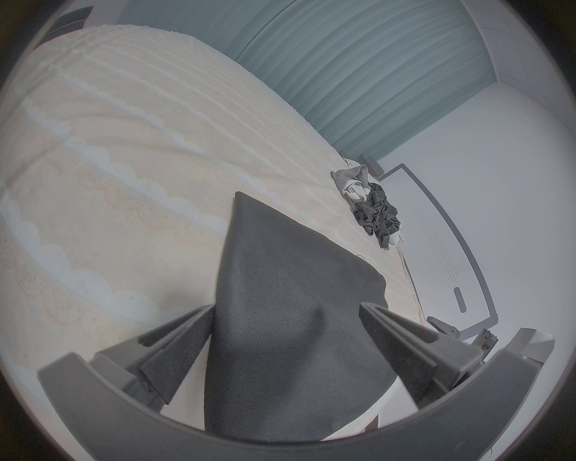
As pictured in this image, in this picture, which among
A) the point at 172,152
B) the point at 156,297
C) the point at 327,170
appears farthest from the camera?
the point at 327,170

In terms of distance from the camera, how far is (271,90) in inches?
31.12

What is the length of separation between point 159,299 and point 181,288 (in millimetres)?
15

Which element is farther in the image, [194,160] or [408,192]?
[408,192]

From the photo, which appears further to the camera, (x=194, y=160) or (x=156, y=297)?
(x=194, y=160)

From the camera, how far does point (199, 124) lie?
158mm

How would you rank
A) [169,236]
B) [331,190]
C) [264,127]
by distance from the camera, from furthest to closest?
[331,190], [264,127], [169,236]

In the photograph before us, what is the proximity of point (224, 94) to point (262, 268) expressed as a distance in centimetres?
37.3

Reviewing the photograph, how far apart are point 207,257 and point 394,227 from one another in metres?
0.703

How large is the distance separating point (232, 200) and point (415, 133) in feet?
6.762

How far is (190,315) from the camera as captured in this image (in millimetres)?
70

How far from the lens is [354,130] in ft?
4.294

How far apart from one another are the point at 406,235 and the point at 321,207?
105.4 centimetres

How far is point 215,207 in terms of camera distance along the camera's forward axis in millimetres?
126

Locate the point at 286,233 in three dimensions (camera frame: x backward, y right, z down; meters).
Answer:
(-0.151, -0.001, 0.003)

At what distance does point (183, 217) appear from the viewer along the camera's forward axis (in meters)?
0.101

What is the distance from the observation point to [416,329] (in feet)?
0.161

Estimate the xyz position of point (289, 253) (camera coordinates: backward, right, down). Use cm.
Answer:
(-14.0, 0.3, 2.0)

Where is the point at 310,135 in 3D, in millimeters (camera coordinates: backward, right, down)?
(-707, 122, -476)

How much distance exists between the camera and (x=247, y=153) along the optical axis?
0.660 feet

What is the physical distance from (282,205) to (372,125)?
1681 millimetres

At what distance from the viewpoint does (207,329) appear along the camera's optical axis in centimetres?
7.3

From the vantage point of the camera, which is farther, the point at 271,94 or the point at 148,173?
the point at 271,94
